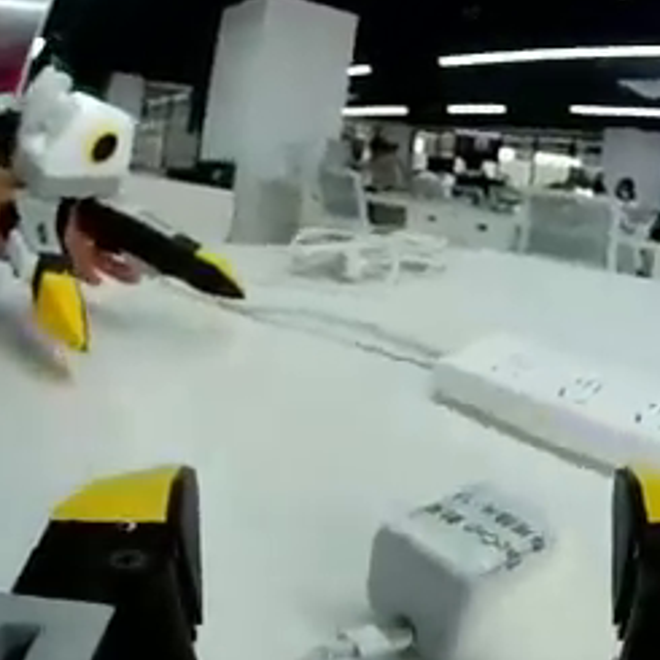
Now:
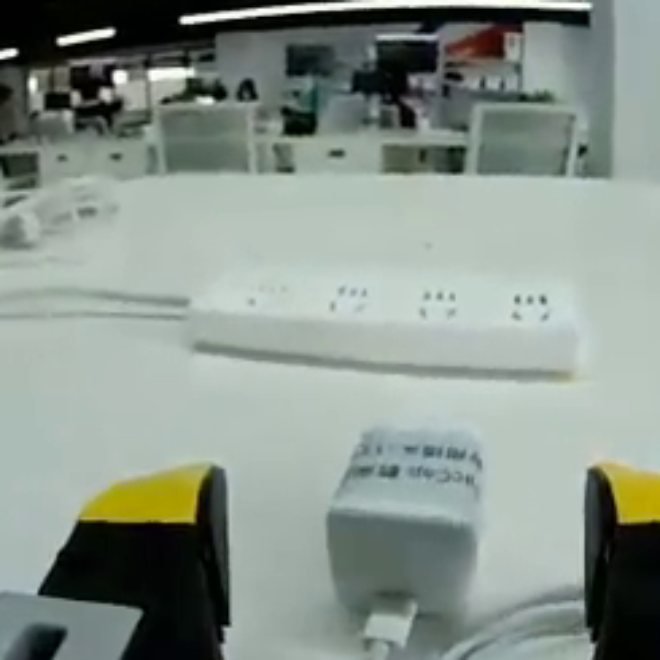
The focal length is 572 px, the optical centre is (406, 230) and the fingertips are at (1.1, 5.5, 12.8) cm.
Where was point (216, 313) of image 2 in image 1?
[456, 370]
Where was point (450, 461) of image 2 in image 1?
[511, 533]
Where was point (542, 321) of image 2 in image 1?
out of view
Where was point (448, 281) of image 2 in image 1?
out of view
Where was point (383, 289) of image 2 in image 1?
[616, 389]
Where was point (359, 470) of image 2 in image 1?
[433, 507]
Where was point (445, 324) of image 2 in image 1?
[654, 435]
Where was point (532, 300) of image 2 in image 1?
out of view
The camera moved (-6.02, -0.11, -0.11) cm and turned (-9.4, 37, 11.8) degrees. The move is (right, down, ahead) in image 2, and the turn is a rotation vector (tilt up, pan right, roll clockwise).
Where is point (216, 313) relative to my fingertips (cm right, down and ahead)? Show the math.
In image 1: (456, 370)
Lens distortion: too large to triangulate
Estimated depth ~ 29.0 cm
Right of the camera ~ -10.1 cm
Down from the camera ~ 4.4 cm
From the fingertips = (right, down, depth) - fingertips = (-10.1, 4.4, 29.0) - (1.1, 5.5, 12.8) = (-11.2, -1.1, 16.2) cm
Is that point where the fingertips would close? no
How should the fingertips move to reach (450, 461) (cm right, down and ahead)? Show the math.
In image 1: (511, 533)
Lens distortion: large, but it has little effect on this depth
With the camera's turn undone = (511, 533) rotated by (9.4, -37, -11.8) degrees = (182, 446)
Disparity in x = 182 - 450 = -268 px
Pixels from centre = 182 - 406 = -224 px
Depth = (focal length * move right - pixels from centre * move ahead) / disparity = (572 * (-6.02) - (-224) * (-0.11)) / (-268) = (-3443.44 - 24.64) / (-268) = -3468.08 / (-268) = 12.9 cm
Right of the camera ~ 1.1 cm
Down from the camera ~ 5.6 cm
From the fingertips = (right, down, depth) - fingertips = (1.1, 5.6, 12.9) - (1.1, 5.5, 12.8) = (0.0, 0.1, 0.1) cm
Is that point where the fingertips would close? yes
